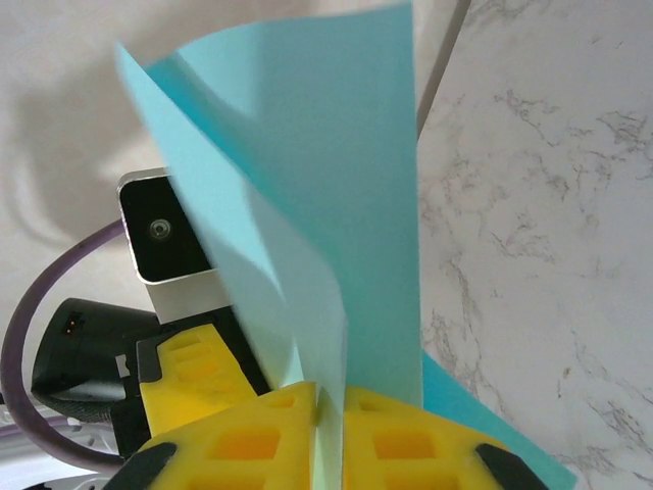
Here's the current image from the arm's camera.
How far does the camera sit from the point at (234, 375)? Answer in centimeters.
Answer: ~11.4 cm.
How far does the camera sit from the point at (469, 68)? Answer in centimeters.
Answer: ~46.5 cm.
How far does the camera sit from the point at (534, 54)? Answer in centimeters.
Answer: ~36.1 cm.
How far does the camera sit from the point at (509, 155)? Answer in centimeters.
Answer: ~36.5 cm.
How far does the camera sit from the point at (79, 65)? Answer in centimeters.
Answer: ~48.3 cm.
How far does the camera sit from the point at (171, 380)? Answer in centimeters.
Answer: ~11.4 cm.
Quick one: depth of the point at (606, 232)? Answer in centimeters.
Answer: ~25.8 cm.
